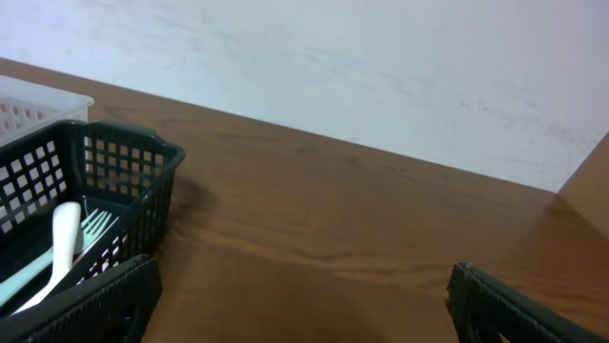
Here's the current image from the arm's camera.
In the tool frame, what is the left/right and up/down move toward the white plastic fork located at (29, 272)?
Left: 21.9 centimetres / down: 10.6 centimetres.
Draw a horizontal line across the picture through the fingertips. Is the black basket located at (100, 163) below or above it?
Above.
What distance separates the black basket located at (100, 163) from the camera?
About 31.4 centimetres.
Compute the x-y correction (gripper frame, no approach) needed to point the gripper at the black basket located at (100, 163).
Left: 20.8 centimetres / down: 5.3 centimetres.
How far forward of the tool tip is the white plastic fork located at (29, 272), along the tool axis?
About 11.6 centimetres.
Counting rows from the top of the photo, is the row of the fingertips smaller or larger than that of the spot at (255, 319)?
Smaller.
